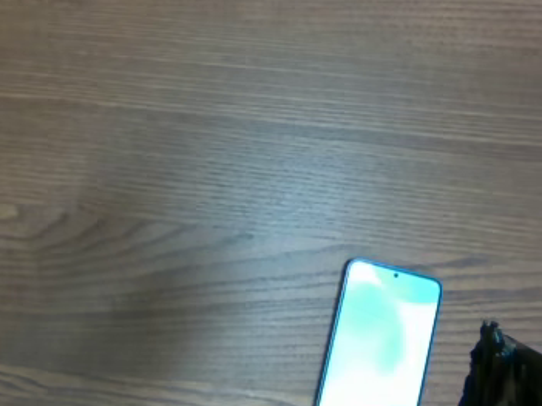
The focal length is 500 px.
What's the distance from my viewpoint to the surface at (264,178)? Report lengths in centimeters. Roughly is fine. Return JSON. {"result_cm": 41}
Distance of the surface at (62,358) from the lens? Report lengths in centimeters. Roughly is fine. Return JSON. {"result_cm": 37}
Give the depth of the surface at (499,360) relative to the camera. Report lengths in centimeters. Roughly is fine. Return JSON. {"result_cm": 9}
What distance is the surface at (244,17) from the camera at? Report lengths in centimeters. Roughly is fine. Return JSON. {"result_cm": 41}
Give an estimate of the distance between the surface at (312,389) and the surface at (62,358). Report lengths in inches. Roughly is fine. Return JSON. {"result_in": 8}
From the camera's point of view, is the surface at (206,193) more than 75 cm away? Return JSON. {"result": false}
